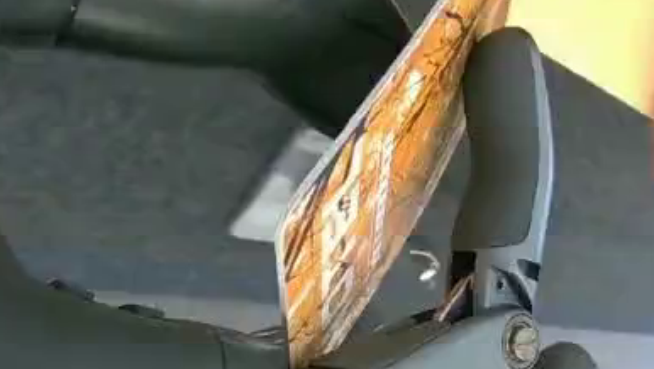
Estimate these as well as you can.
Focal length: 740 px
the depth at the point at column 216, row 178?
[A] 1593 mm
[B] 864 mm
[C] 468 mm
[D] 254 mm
[A]
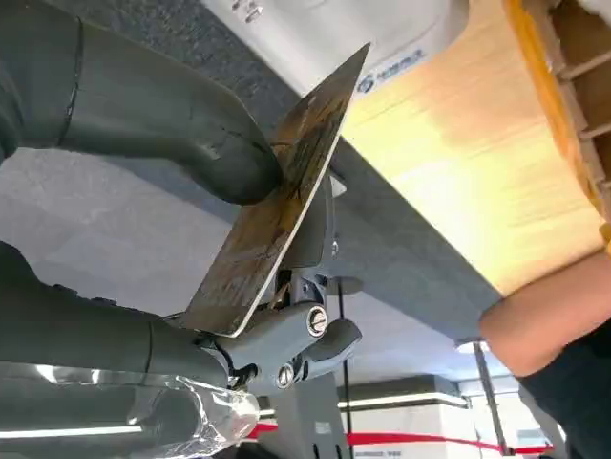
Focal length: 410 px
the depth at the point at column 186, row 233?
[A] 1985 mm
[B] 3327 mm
[A]
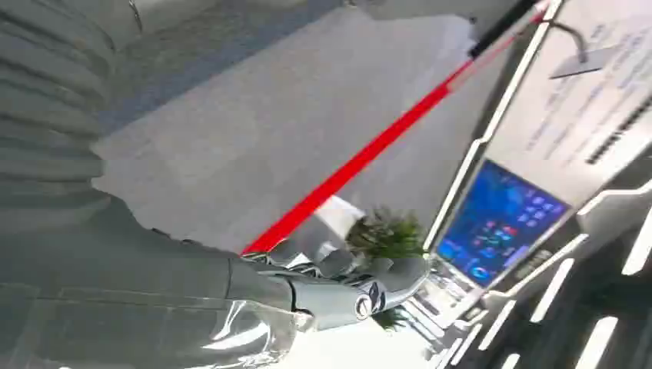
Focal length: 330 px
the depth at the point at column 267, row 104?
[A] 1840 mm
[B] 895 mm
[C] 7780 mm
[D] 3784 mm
[A]
